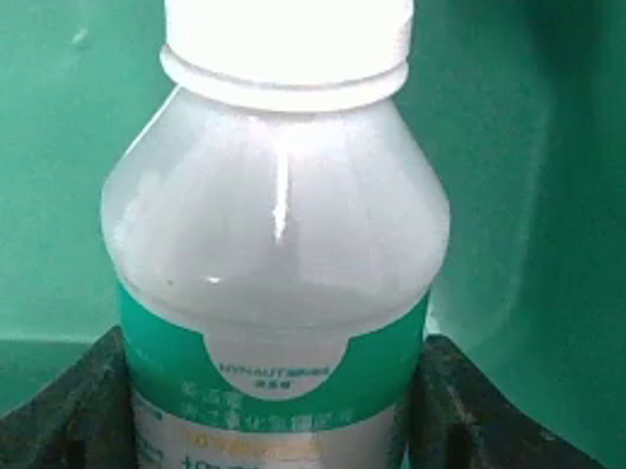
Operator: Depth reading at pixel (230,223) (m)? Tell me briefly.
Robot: Maybe 0.107 m.
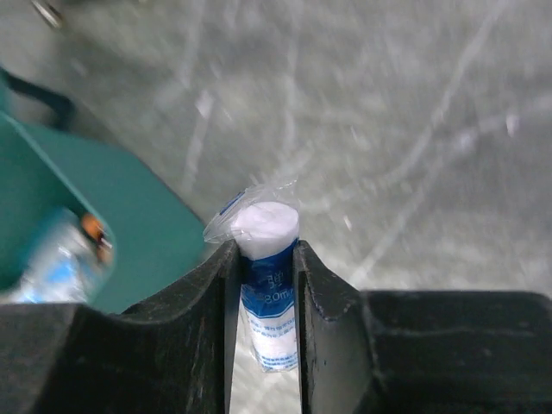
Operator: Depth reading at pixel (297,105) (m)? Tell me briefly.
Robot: Maybe 0.302 m.
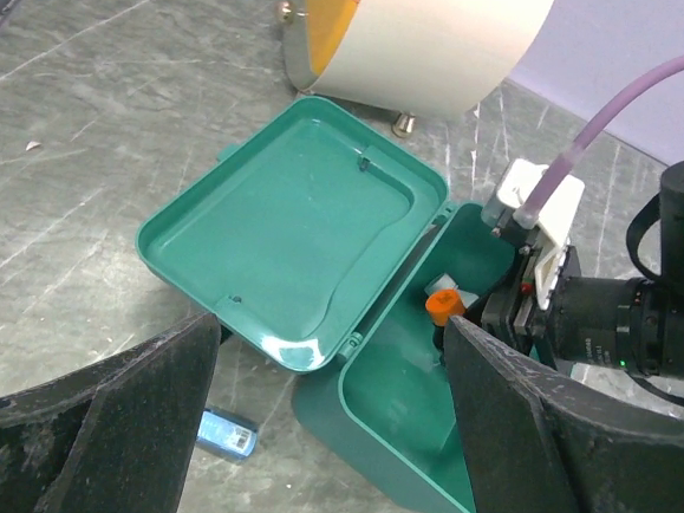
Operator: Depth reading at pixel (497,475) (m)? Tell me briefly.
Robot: Maybe 0.092 m.
